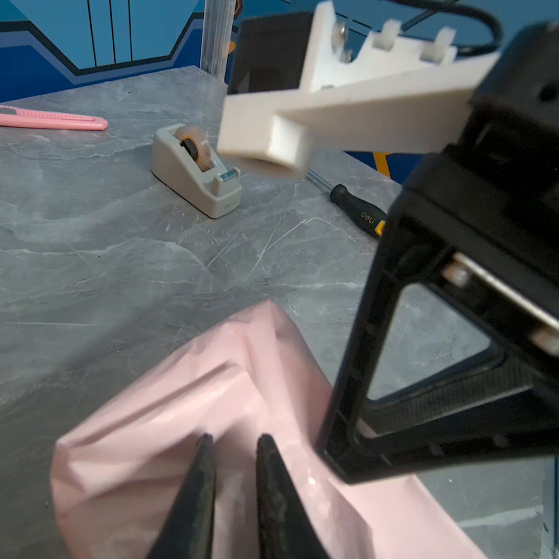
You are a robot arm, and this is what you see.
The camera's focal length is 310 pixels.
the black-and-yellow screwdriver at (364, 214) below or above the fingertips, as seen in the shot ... above
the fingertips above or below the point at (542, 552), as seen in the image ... above
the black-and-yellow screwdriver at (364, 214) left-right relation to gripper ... right
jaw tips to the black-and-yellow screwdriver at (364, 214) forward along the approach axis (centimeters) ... 32.7
